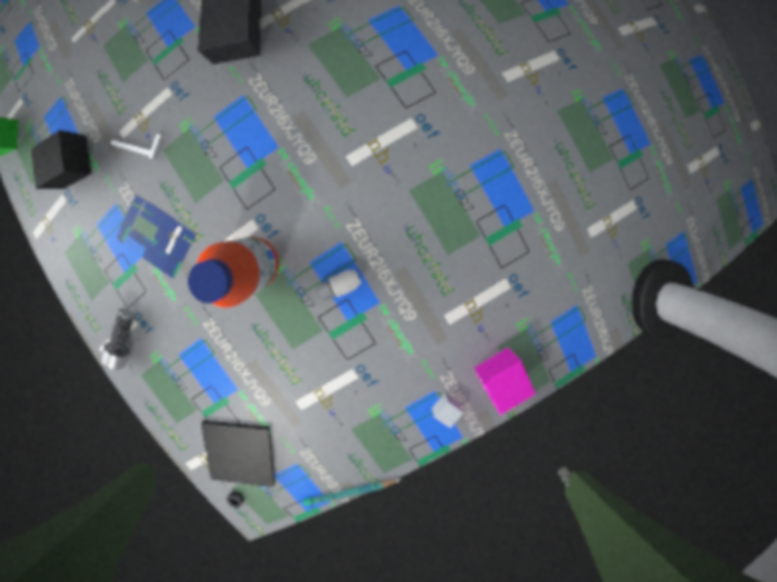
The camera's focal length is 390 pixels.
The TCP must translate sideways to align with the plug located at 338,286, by 23 millimetres left.
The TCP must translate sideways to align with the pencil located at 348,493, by 18 millimetres left.
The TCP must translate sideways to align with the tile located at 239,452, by 140 millimetres left.
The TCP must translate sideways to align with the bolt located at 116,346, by 265 millimetres left.
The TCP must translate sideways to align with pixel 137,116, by 234 millimetres left.
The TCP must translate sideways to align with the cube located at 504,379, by 129 millimetres right.
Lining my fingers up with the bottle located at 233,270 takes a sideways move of 93 millimetres left.
